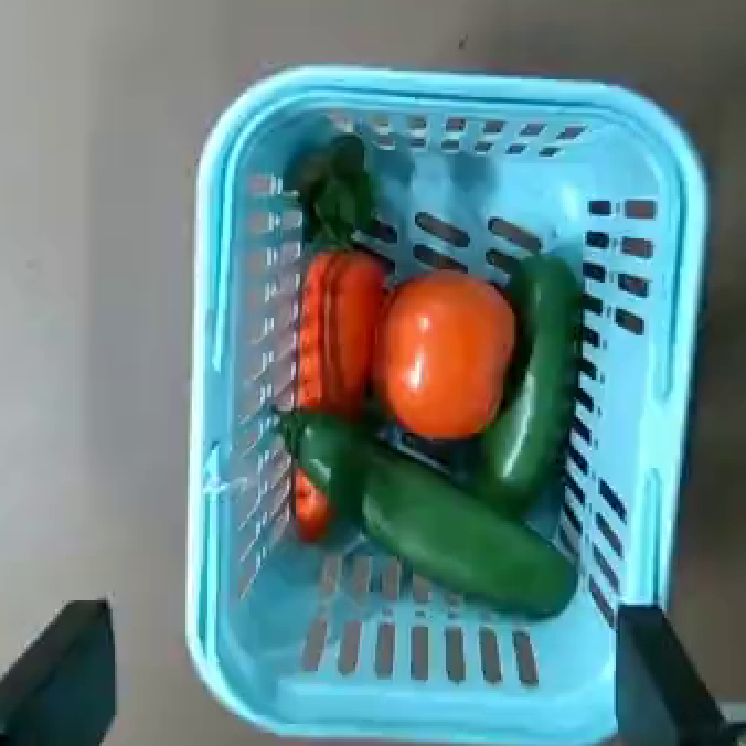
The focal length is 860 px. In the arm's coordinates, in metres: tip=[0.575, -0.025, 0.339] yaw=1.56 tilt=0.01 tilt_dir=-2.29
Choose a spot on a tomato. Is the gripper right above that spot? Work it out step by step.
Tomato: pixel (446, 329)
Going straight down, the gripper lands at: (408, 364)
Error right in the picture: about 0.020 m
Error up in the picture: about 0.017 m
Picture right, in the arm's axes = (cos(yaw), sin(yaw)) = (cos(1.56), sin(1.56)) = (0.011, 1.000)
Picture up, in the arm's axes = (-sin(yaw), cos(yaw)) = (-1.000, 0.011)
Move = error right * picture right + error up * picture up = 0.020 * (0.011, 1.000) + 0.017 * (-1.000, 0.011) = (-0.017, 0.020) m
Goal = tip + move = (0.575, -0.025) + (-0.017, 0.020) = (0.558, -0.005) m
Length of the move = sqrt((-0.017)^2 + 0.020^2) = 0.026 m
Lined up (within 0.02 m)? 0.026 >= 0.02, so no
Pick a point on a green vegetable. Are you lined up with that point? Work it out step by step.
Green vegetable: pixel (451, 539)
Going straight down, the gripper lands at: (408, 364)
Error right in the picture: about 0.021 m
Error up in the picture: about -0.089 m
Picture right, in the arm's axes = (cos(yaw), sin(yaw)) = (cos(1.56), sin(1.56)) = (0.011, 1.000)
Picture up, in the arm's axes = (-sin(yaw), cos(yaw)) = (-1.000, 0.011)
Move = error right * picture right + error up * picture up = 0.021 * (0.011, 1.000) + (-0.089) * (-1.000, 0.011) = (0.089, 0.020) m
Goal = tip + move = (0.575, -0.025) + (0.089, 0.020) = (0.664, -0.005) m
Length of the move = sqrt(0.089^2 + 0.020^2) = 0.091 m
Lined up (within 0.02 m)? 0.091 >= 0.02, so no
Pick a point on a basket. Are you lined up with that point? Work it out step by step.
Basket: pixel (318, 641)
Going straight down, the gripper lands at: (408, 364)
Error right in the picture: about -0.043 m
Error up in the picture: about -0.128 m
Picture right, in the arm's axes = (cos(yaw), sin(yaw)) = (cos(1.56), sin(1.56)) = (0.011, 1.000)
Picture up, in the arm's axes = (-sin(yaw), cos(yaw)) = (-1.000, 0.011)
Move = error right * picture right + error up * picture up = -0.043 * (0.011, 1.000) + (-0.128) * (-1.000, 0.011) = (0.128, -0.044) m
Goal = tip + move = (0.575, -0.025) + (0.128, -0.044) = (0.703, -0.069) m
Length of the move = sqrt(0.128^2 + (-0.044)^2) = 0.135 m
Lined up (within 0.02 m)? 0.135 >= 0.02, so no
